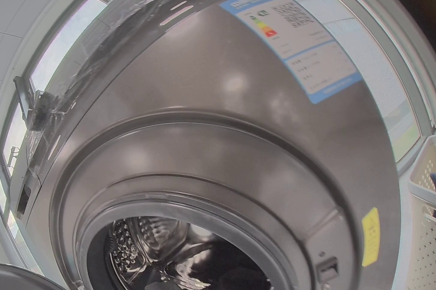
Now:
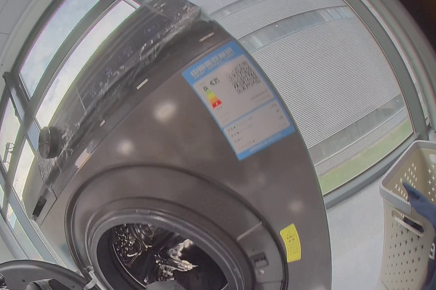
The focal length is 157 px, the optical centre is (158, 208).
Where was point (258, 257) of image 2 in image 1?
[327, 264]
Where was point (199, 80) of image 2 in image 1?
[243, 10]
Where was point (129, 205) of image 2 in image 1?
[135, 187]
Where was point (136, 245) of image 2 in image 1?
[138, 258]
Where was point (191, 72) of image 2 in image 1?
[231, 4]
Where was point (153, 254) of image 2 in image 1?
[158, 270]
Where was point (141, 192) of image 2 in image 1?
[155, 164]
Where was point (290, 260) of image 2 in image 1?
[366, 263]
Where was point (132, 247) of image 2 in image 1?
[134, 260]
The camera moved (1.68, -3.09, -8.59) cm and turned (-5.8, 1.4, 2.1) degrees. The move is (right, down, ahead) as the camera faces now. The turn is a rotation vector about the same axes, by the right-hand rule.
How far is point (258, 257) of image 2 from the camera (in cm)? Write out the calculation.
Match in image 1: (327, 264)
Lens distortion: too large to triangulate
Depth ≈ 18.5 cm
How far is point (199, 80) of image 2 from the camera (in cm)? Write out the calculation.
Match in image 1: (243, 10)
Lens distortion: too large to triangulate
Depth ≈ 12.8 cm
